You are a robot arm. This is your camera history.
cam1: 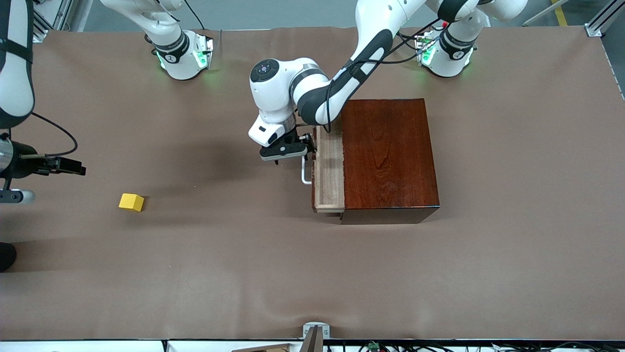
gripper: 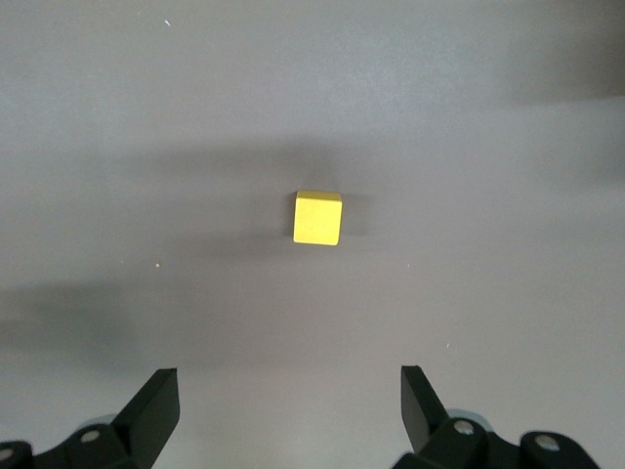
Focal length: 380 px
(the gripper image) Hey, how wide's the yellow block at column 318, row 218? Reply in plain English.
The span of the yellow block at column 318, row 218 from edge to edge is 0.051 metres.
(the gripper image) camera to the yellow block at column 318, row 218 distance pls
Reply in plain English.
The distance from the camera to the yellow block at column 318, row 218 is 0.413 metres.
